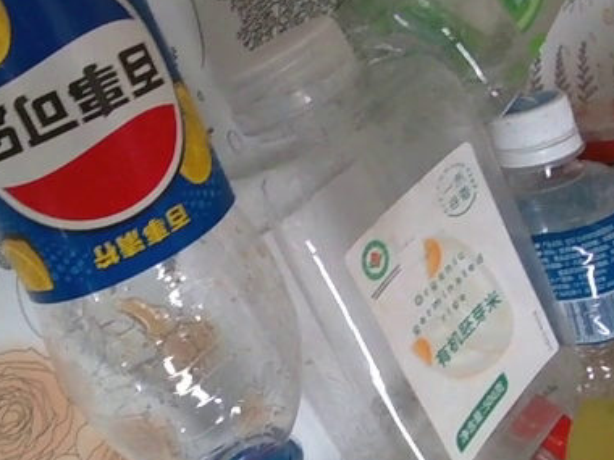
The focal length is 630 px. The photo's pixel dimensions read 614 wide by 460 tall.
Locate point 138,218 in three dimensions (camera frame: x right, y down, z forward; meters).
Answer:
(-0.036, -0.002, 0.130)

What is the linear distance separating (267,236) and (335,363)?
0.05 metres

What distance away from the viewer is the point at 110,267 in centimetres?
13.1

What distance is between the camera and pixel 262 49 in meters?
0.18

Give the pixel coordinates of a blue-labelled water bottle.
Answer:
(585, 249)

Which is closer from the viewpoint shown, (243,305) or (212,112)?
(243,305)

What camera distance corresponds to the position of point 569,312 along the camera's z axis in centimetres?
24.3

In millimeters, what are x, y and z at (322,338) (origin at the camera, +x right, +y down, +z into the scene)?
(4, 31, 186)

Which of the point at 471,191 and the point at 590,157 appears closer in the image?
the point at 471,191

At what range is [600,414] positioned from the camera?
92 millimetres

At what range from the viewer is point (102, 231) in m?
0.13

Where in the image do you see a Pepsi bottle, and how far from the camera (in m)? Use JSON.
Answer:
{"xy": [68, 112], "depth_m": 0.121}

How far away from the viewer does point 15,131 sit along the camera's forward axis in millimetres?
120

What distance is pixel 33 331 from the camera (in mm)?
176

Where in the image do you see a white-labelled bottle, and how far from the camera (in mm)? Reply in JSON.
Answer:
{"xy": [456, 297], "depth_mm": 203}

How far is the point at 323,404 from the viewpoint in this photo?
23.7 cm

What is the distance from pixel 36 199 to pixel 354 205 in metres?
0.09

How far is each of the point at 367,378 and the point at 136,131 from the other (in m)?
0.10

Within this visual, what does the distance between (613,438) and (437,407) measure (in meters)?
0.11

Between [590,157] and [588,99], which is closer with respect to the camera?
[590,157]
